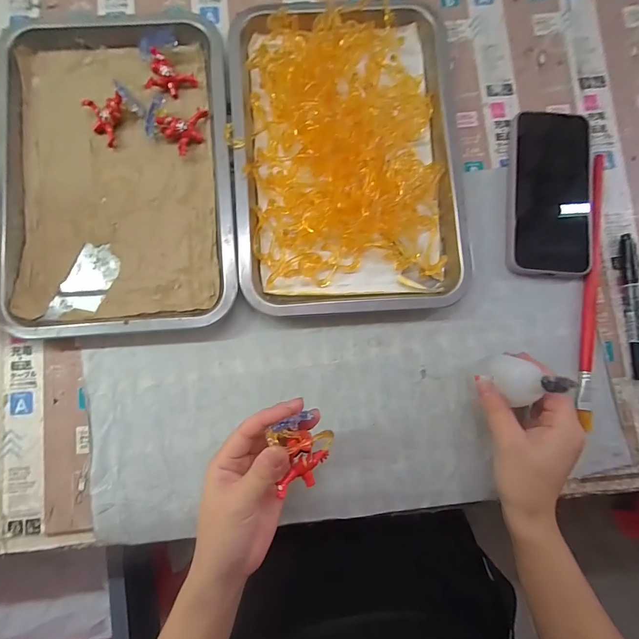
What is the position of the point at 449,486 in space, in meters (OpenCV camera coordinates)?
(0.115, 0.152, 0.323)

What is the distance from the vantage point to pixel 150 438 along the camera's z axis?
11.85 inches

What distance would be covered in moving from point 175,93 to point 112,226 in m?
0.149

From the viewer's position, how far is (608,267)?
0.384m

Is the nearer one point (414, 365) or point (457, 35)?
point (414, 365)

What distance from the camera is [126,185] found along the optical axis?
0.345 m

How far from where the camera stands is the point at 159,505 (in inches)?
11.34

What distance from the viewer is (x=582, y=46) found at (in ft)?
1.410

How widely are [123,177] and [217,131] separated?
10.2cm

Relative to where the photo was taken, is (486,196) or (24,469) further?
(486,196)

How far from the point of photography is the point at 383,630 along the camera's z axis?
0.309 meters

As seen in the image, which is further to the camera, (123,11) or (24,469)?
(123,11)

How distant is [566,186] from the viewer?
387mm

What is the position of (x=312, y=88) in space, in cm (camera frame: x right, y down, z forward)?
(-0.9, -20.1, 33.6)

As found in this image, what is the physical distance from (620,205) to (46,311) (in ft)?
1.849

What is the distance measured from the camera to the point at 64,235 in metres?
0.328

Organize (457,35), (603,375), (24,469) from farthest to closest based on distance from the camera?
(457,35) → (603,375) → (24,469)

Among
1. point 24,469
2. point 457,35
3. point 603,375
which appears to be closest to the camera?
point 24,469

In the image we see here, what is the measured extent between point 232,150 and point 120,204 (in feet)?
0.392

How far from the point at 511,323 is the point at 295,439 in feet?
0.782

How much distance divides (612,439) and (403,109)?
368 mm

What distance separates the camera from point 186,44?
1.235 ft

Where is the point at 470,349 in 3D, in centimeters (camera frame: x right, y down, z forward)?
(14.0, 3.1, 35.2)
